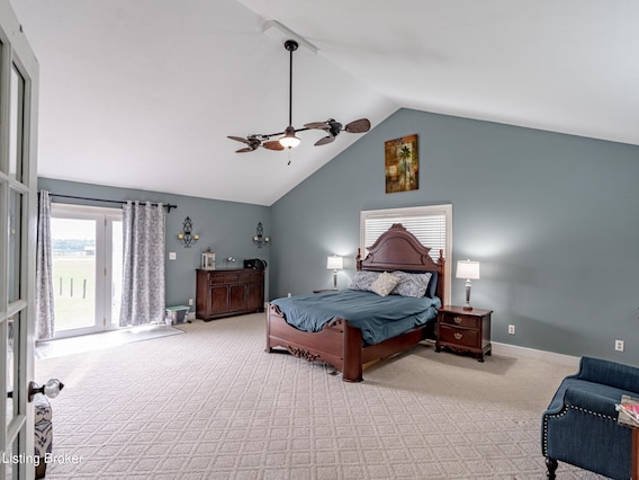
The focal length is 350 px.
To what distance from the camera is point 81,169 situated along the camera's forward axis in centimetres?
502

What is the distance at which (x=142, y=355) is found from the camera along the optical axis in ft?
14.7

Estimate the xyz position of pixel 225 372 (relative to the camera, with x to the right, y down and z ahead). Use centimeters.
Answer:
(-106, 149, 391)

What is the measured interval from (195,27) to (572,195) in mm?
4627

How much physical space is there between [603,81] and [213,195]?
6.04m

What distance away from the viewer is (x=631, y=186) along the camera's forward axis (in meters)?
3.91

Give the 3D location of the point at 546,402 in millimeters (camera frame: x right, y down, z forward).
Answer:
(2098, 1507, 3229)

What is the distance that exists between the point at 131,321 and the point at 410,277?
4.64 metres

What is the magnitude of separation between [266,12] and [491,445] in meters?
4.13

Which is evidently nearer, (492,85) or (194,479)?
(194,479)

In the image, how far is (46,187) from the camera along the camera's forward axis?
499 cm

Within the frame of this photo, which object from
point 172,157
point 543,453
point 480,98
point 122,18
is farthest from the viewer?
point 172,157

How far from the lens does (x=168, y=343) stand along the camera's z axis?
507 cm

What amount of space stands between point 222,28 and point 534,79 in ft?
9.44

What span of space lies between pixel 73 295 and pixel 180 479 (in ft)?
14.3

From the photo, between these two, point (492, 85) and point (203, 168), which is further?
point (203, 168)

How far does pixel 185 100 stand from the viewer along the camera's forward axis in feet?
13.9

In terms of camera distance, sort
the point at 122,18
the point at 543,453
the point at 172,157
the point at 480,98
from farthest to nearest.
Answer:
the point at 172,157 → the point at 480,98 → the point at 122,18 → the point at 543,453

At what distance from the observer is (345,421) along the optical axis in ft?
9.39

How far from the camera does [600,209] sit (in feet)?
13.4

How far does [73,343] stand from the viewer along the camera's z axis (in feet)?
16.3

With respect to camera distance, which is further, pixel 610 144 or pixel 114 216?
pixel 114 216

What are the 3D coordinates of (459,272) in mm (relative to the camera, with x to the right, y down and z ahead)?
(1870, 430, 4654)
